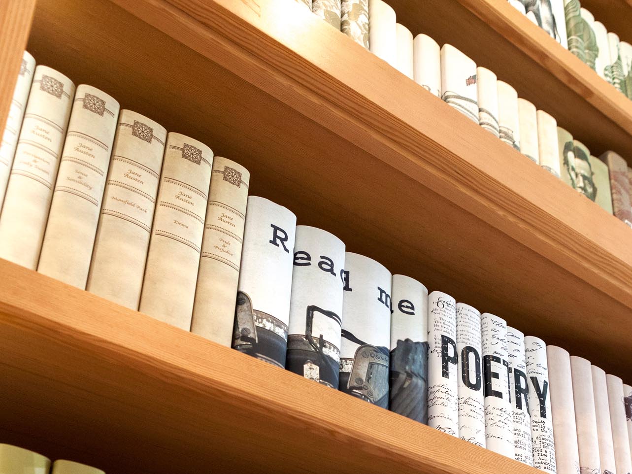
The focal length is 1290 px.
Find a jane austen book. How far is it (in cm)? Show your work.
Pixel: (80, 188)
Edges: (62, 280), (97, 89)
Size in pixels = √((97 - 62)² + (280 - 89)²) = 194 px
Physical size ≈ 20.5 cm
Depth = focal length × physical size / size in pixels = 1290 × 20.5 / 194 = 136.3 cm
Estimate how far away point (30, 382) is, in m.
1.353
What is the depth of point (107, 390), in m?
1.364
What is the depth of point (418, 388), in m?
1.606
